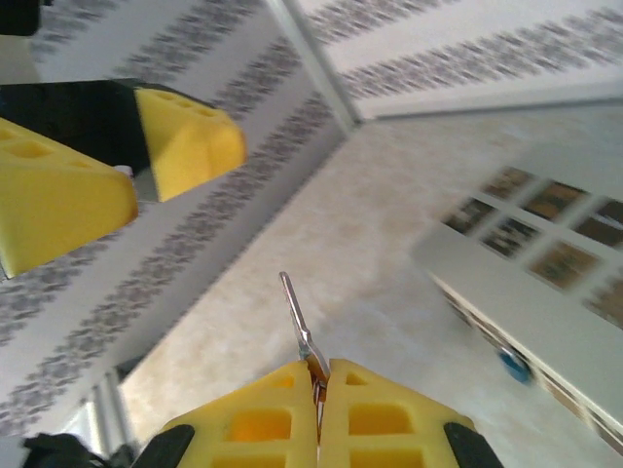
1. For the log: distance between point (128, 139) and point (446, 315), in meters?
That's roughly 0.34 m.
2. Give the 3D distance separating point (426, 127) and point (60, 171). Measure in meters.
Just about 0.67 m.
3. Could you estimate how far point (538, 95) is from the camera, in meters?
It's about 0.56 m away.
